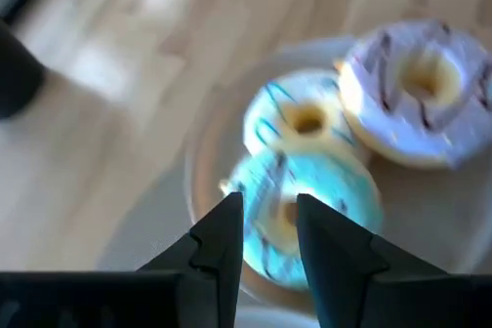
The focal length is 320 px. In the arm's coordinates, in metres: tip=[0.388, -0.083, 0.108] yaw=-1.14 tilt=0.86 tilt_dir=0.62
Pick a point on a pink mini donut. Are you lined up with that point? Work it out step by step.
Pink mini donut: pixel (425, 94)
Going straight down, the gripper lands at: (293, 247)
Error right in the picture ≈ 0.076 m
Error up in the picture ≈ 0.071 m
Picture right, in the arm's axes = (cos(yaw), sin(yaw)) = (cos(-1.14), sin(-1.14)) = (0.418, -0.909)
Picture up, in the arm's axes = (-sin(yaw), cos(yaw)) = (0.909, 0.418)
Move = error right × picture right + error up × picture up = 0.076 × (0.418, -0.909) + 0.071 × (0.909, 0.418) = (0.096, -0.039) m
Target = tip + move = (0.388, -0.083) + (0.096, -0.039) = (0.484, -0.122) m
Distance to move = √(0.096² + (-0.039)²) = 0.104 m
Lined up (within 0.02 m)? 0.104 ≥ 0.02, so no
